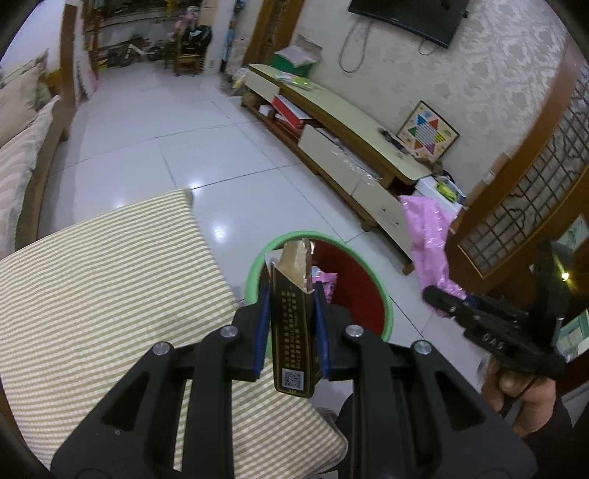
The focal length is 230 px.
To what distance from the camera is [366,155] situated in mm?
1039

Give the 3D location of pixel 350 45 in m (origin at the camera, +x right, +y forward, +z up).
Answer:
(0.403, 1.159, 1.312)

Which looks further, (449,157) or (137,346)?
(449,157)

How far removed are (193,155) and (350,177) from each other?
896 millimetres

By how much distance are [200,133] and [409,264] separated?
4.943 feet

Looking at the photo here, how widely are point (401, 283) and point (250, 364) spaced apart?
1150 mm

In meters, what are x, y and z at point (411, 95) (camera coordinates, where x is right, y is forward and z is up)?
(0.710, 1.039, 0.815)

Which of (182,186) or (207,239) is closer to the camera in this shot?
(207,239)

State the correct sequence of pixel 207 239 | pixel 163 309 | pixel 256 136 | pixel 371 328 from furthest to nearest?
pixel 256 136 > pixel 207 239 > pixel 371 328 > pixel 163 309

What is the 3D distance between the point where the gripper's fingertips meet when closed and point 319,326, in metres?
0.048

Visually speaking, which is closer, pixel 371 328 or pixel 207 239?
pixel 371 328

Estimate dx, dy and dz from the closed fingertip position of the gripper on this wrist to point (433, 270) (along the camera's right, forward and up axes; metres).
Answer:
(0.138, 0.058, -0.004)

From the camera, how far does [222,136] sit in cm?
138.1

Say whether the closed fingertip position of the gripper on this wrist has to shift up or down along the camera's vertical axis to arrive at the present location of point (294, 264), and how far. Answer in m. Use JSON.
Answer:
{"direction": "up", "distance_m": 0.019}

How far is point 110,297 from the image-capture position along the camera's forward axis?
0.243m

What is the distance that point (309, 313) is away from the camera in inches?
3.87

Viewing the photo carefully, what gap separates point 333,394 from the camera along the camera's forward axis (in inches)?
24.85

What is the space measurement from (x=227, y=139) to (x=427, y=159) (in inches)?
49.07

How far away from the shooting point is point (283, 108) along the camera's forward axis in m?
1.322

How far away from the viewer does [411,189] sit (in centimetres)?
103.0

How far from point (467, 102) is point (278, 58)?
1.460m

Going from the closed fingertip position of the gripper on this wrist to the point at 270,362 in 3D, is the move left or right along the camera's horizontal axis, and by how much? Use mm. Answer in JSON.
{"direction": "left", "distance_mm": 31}

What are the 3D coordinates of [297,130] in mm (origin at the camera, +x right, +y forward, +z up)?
(31, 1358, 651)

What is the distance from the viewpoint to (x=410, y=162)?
100.8cm

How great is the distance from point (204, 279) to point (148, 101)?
2.106 meters

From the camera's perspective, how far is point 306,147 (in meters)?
1.318

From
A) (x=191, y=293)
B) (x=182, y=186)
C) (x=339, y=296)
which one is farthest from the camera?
(x=182, y=186)
